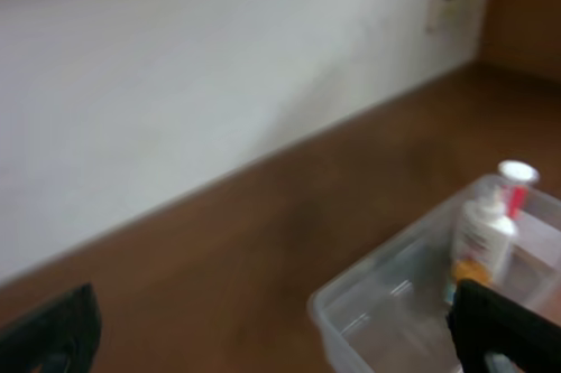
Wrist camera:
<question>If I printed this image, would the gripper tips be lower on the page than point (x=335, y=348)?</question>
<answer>No.</answer>
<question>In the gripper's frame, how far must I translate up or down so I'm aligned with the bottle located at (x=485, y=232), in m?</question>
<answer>Down: 0.171 metres.</answer>
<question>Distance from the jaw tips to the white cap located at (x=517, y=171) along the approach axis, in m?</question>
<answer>0.301 metres.</answer>
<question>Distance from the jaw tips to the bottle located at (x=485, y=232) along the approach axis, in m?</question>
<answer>0.272 metres.</answer>
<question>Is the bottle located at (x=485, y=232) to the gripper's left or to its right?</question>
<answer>Right.</answer>
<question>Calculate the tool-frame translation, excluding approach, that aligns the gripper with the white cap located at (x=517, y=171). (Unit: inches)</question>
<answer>Right: 10.8 inches; down: 4.3 inches.</answer>
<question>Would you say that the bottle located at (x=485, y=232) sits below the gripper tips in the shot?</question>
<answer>No.</answer>
